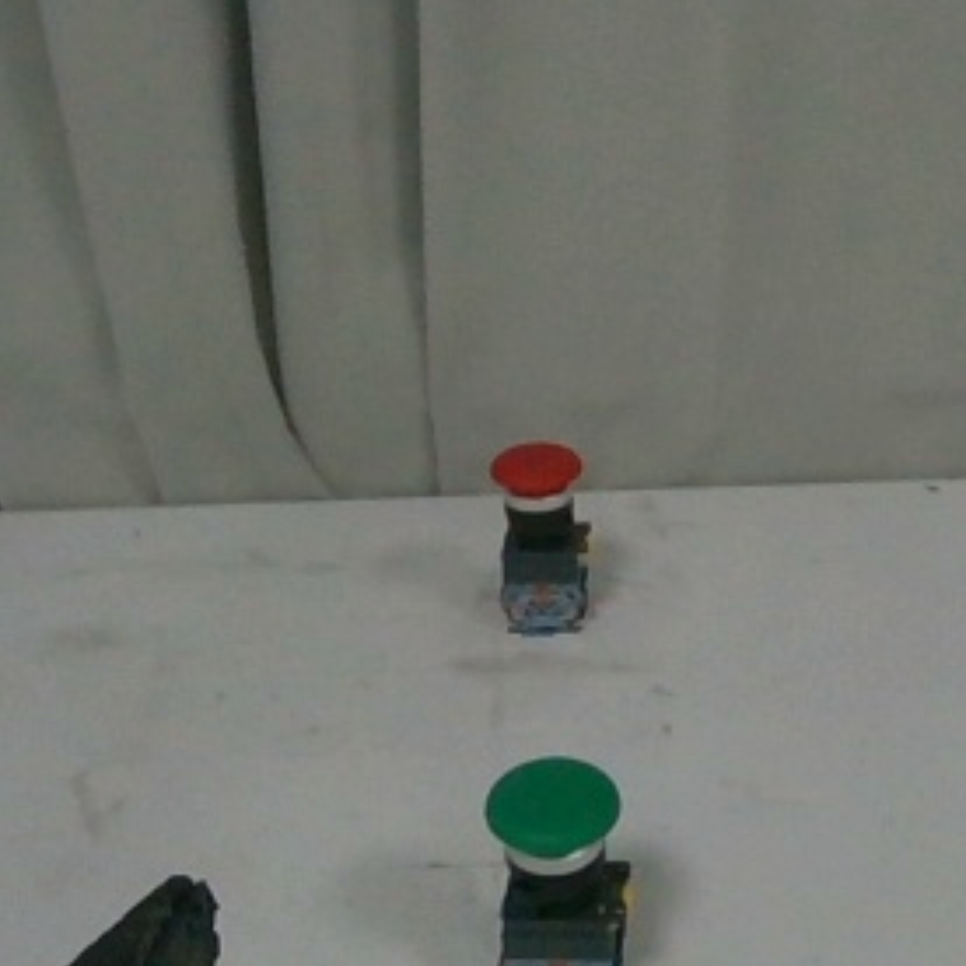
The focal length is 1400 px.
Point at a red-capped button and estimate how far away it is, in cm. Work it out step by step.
Position in the image: (533, 467)
Opposite edges: (491, 470), (579, 470)
Span in pixels = 579 - 491 = 88 px
Physical span ≈ 3.6 cm
Depth = focal length * physical span / span in pixels = 1400 * 3.6 / 88 = 57.3 cm
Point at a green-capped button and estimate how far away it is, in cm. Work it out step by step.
Position in the image: (551, 806)
Opposite edges: (488, 808), (617, 808)
Span in pixels = 617 - 488 = 129 px
Physical span ≈ 3.6 cm
Depth = focal length * physical span / span in pixels = 1400 * 3.6 / 129 = 39.1 cm
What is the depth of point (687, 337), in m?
0.655
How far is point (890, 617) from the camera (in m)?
0.608
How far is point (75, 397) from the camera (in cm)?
67.3
